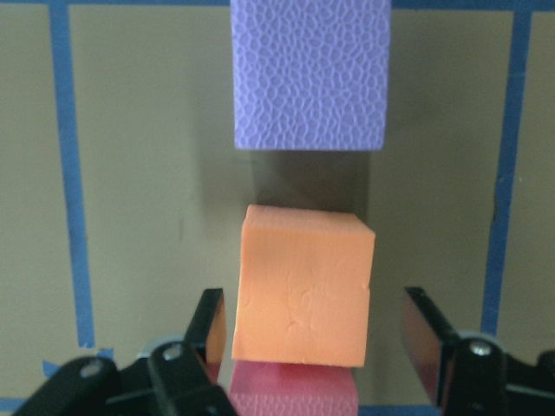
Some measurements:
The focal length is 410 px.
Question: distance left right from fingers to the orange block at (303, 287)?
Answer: About 4 millimetres left.

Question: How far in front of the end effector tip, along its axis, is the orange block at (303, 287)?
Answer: About 24 millimetres along the axis.

